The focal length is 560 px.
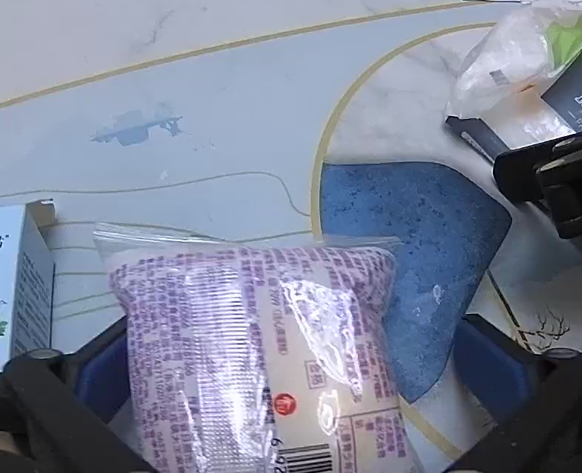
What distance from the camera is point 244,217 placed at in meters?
0.19

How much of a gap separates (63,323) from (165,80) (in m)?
0.12

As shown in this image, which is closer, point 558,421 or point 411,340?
point 558,421

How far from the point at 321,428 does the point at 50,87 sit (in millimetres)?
198

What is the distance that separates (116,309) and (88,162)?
67 millimetres

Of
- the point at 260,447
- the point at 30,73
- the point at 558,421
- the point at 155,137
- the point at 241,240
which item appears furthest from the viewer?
the point at 30,73

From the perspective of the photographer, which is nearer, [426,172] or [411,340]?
[411,340]

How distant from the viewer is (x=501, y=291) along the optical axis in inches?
6.97

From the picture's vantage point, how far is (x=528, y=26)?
200 mm

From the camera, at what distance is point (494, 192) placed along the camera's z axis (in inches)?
7.92

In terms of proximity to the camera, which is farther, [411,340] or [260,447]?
[411,340]

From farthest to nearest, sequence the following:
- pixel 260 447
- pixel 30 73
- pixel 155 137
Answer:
1. pixel 30 73
2. pixel 155 137
3. pixel 260 447

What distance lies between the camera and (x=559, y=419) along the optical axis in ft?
0.24

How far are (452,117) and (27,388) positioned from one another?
186mm

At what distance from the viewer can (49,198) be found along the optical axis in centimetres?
18.4

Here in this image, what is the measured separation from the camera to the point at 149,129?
21.7 centimetres

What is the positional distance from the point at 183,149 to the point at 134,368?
10.9cm

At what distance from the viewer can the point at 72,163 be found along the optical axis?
20.7 cm

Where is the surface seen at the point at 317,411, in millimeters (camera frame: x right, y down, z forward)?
(5, 38, 115)

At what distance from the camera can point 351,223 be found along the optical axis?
0.632 ft

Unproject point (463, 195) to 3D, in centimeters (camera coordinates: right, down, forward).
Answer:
(6.4, -1.4, 20.0)

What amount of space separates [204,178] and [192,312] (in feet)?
0.29

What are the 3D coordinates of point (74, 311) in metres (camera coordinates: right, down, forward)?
(-0.070, 0.025, 0.171)
